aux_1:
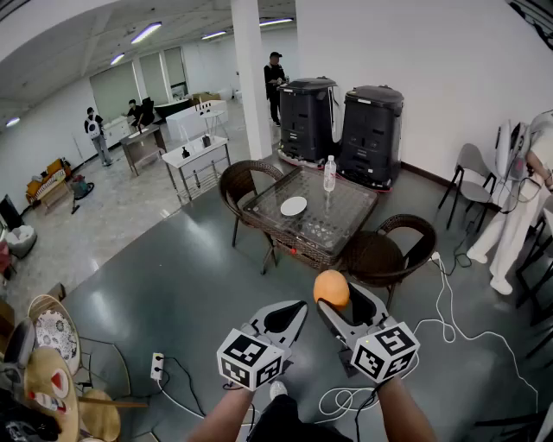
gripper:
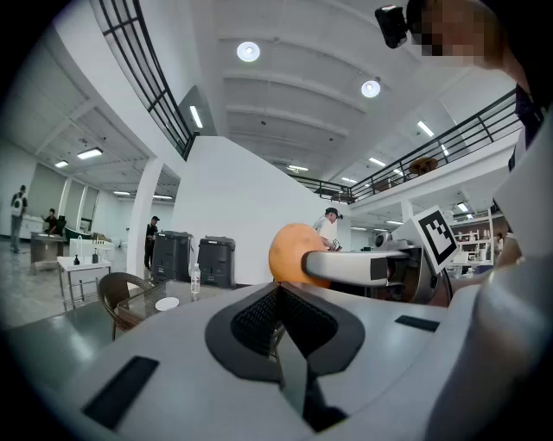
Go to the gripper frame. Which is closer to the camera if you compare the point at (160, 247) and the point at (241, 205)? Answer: The point at (160, 247)
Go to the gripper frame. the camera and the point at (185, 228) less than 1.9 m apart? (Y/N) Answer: N
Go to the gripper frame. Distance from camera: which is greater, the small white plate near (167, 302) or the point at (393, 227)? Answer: The point at (393, 227)
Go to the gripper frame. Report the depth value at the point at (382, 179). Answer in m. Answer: Approximately 3.96 m
